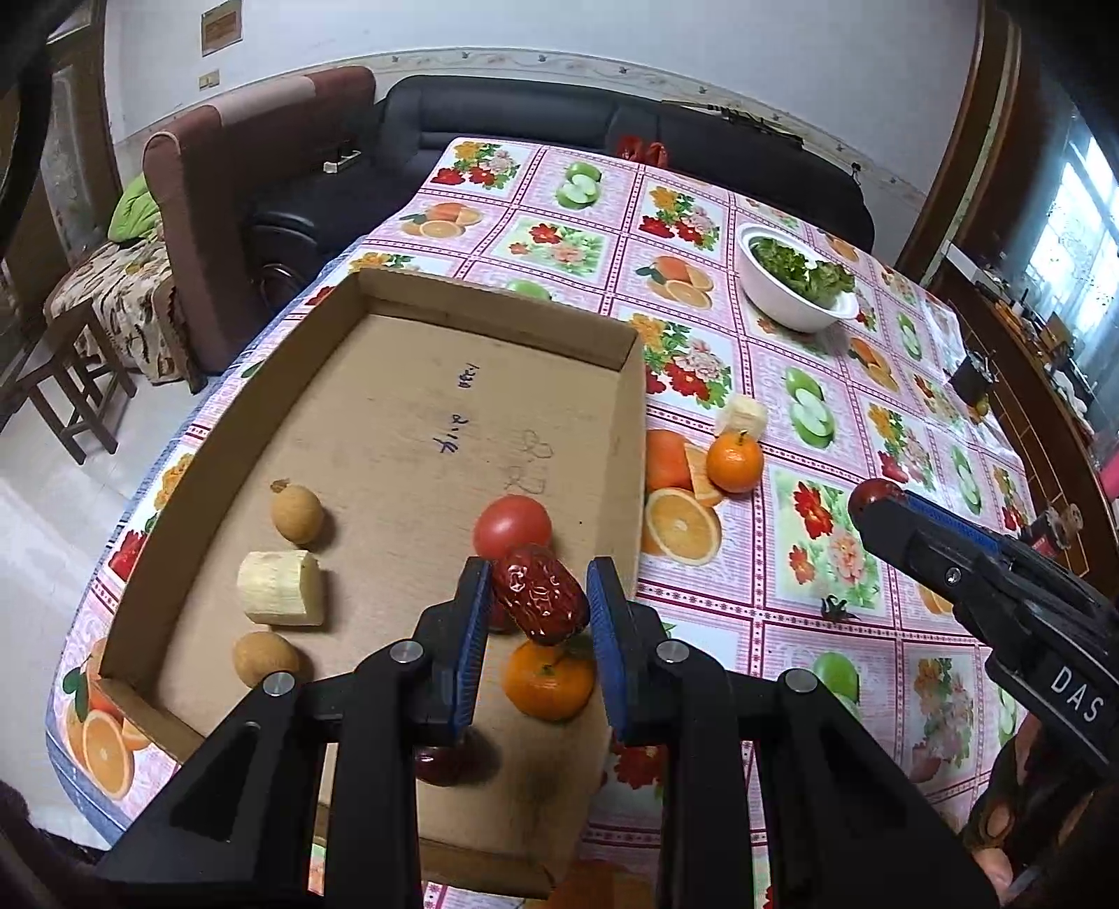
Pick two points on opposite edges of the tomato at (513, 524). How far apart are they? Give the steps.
Physical span ~ 3.3 cm
Endpoints: (473, 535), (547, 515)
Span in pixels = sqrt((547 - 473)**2 + (535 - 515)**2) = 77 px
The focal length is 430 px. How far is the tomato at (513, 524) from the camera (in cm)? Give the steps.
Distance from the camera = focal length * physical span / span in pixels = 430 * 3.3 / 77 = 18.4 cm
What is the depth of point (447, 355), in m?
0.276
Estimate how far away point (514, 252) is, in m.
0.369
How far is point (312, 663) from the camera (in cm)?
15.4
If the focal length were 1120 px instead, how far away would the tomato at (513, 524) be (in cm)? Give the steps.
Distance from the camera = focal length * physical span / span in pixels = 1120 * 3.3 / 77 = 48.0 cm
